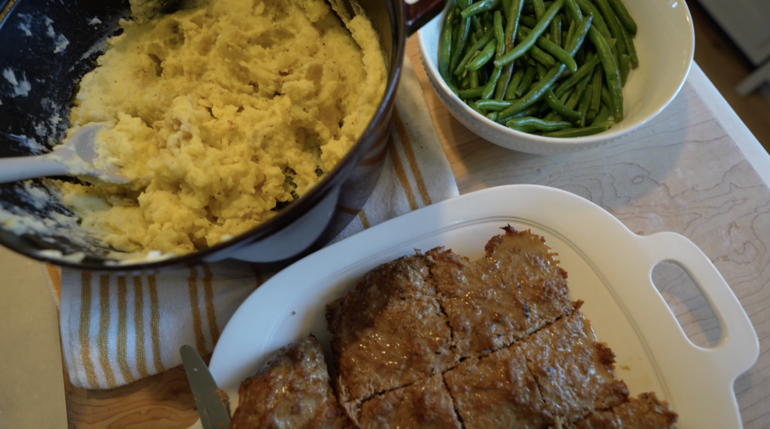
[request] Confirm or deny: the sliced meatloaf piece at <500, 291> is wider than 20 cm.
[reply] no
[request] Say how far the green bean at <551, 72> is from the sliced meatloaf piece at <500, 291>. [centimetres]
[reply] around 19.4 cm
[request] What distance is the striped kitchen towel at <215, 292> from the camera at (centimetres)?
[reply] around 39.9 cm
